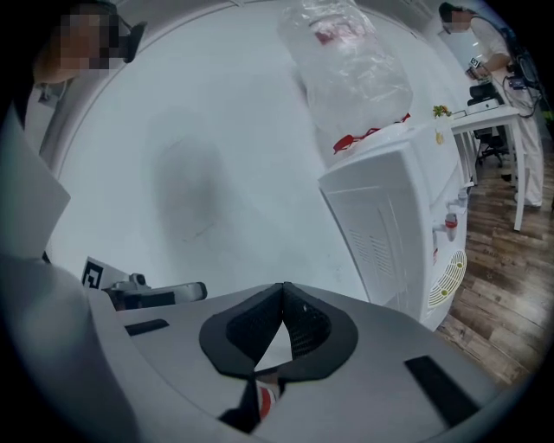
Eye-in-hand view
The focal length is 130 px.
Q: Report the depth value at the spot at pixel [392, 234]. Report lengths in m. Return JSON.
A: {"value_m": 0.20}
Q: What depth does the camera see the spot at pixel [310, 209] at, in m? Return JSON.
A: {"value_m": 0.40}
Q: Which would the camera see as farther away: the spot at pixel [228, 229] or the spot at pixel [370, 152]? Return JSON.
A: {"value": "spot at pixel [228, 229]"}
